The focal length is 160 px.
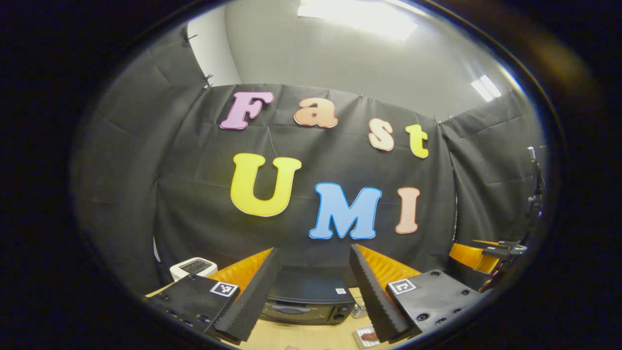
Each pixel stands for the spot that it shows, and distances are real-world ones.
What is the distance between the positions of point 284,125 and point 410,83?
77.91 inches

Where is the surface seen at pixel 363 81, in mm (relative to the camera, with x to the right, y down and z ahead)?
(715, -1484, 1722)

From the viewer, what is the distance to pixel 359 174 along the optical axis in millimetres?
808

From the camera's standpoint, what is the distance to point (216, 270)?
0.463m

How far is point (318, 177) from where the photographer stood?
0.782 metres

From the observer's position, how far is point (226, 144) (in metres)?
0.780

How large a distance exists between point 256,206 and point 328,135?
0.570 metres

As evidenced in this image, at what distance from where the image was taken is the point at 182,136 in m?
0.749

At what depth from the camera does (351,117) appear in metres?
0.887

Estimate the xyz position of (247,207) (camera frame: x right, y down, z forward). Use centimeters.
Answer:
(-30.7, 17.3, 69.4)

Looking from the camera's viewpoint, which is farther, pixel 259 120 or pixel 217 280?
pixel 259 120

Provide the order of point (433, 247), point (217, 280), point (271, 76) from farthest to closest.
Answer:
point (271, 76) → point (433, 247) → point (217, 280)

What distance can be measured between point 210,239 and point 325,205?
0.648m

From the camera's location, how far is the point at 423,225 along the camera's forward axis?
0.757 metres

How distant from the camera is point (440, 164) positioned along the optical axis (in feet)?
2.790

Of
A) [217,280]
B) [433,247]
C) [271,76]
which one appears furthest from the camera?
[271,76]

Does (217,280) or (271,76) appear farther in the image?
(271,76)

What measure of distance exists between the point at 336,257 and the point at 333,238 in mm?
124

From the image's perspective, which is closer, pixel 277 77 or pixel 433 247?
pixel 433 247

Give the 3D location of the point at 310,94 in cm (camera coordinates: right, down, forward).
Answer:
(-0.6, -60.8, 91.5)

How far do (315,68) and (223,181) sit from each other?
2006mm

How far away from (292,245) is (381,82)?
2329 millimetres

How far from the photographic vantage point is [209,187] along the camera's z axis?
0.700 metres
